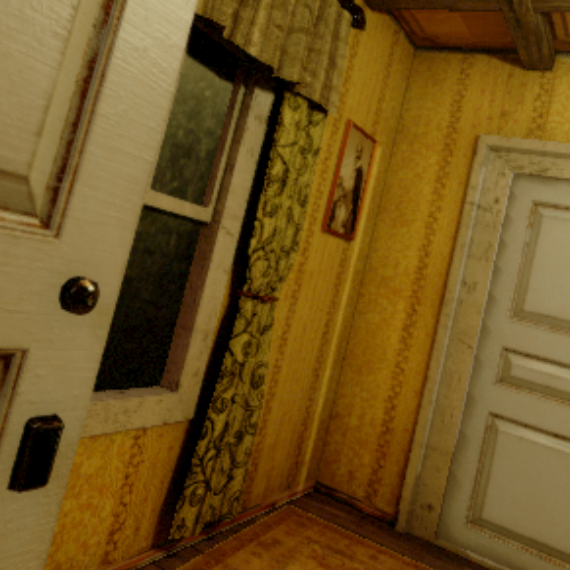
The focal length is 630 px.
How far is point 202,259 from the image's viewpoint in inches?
104

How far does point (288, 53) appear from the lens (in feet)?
8.09

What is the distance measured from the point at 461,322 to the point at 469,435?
2.09 ft

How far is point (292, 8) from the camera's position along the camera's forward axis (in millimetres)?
2431

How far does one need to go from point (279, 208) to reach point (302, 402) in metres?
1.38

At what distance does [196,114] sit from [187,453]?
56.7 inches

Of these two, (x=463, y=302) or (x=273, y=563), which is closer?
(x=273, y=563)

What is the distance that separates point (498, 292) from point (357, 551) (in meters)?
1.59

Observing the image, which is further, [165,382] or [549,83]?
[549,83]

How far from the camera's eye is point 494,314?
12.1ft

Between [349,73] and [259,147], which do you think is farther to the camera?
[349,73]

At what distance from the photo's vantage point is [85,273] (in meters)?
0.92

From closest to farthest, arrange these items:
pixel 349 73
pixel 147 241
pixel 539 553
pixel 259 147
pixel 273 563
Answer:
pixel 147 241 < pixel 259 147 < pixel 273 563 < pixel 349 73 < pixel 539 553

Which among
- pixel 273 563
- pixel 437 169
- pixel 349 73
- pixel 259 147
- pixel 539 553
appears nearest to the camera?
pixel 259 147

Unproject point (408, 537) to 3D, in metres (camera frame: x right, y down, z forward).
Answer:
(0.69, 1.38, 3.75)

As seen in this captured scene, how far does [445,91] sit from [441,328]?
1491 mm

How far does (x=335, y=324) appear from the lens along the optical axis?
3.85 meters

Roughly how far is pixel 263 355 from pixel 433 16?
7.16 feet

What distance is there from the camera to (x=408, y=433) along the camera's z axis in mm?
3844

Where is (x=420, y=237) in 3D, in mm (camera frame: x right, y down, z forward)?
(841, -310, 3887)

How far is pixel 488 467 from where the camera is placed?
367 cm

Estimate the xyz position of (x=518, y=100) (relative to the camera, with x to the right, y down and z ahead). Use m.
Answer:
(1.41, -1.12, 3.65)

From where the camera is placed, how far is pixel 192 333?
2.64 m
